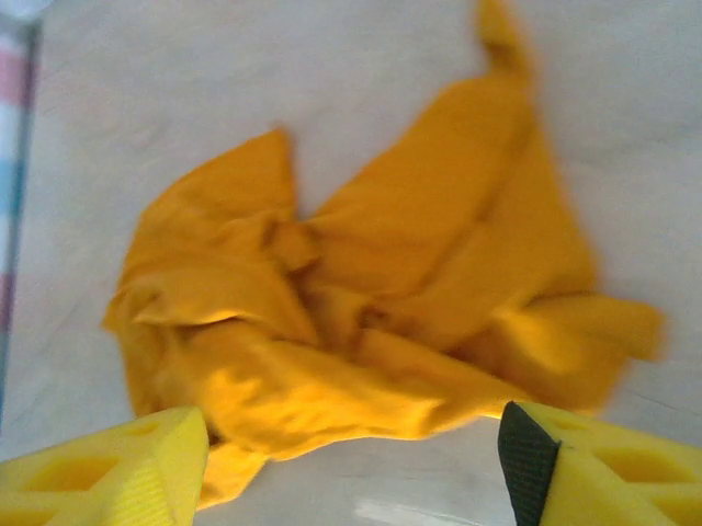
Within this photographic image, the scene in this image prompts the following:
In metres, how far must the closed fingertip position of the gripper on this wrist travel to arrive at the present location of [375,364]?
0.157

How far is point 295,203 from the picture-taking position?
349 mm

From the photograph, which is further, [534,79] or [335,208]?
[335,208]

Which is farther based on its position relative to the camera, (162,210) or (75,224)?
(75,224)

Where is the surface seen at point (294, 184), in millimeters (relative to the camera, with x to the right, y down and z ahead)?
(-42, -65, 351)

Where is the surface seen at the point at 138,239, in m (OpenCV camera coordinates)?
(-0.210, -0.026, 0.436)

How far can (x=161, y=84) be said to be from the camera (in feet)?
1.510

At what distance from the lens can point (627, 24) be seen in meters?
0.238

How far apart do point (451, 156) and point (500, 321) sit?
10.9 centimetres

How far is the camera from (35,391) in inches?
21.43

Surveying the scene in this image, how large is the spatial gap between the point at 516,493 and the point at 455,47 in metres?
0.283

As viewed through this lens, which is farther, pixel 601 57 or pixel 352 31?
pixel 352 31

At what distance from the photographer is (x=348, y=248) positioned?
0.314 meters

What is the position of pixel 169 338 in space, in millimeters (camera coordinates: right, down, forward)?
(-139, 58, 337)

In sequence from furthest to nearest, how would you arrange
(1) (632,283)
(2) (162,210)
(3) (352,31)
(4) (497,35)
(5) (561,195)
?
(2) (162,210) > (3) (352,31) > (4) (497,35) > (5) (561,195) > (1) (632,283)

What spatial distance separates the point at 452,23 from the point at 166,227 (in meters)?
0.302

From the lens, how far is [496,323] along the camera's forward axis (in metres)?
0.252

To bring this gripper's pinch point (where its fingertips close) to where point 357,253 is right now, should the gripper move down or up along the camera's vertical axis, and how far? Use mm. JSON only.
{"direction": "up", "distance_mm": 43}

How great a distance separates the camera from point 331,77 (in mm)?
342

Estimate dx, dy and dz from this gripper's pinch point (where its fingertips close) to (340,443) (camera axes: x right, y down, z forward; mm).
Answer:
(-5, 93, 216)

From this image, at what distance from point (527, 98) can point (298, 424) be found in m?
0.248

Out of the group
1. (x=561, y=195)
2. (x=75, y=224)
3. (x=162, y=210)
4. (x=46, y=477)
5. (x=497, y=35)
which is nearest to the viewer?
(x=46, y=477)

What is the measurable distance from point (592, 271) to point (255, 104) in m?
0.302

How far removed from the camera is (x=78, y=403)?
0.490 metres

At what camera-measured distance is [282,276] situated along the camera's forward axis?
0.959 ft

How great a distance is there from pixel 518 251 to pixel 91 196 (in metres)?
0.489

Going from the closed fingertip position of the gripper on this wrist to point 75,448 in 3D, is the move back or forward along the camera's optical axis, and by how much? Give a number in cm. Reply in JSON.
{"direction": "back", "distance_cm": 2.2}
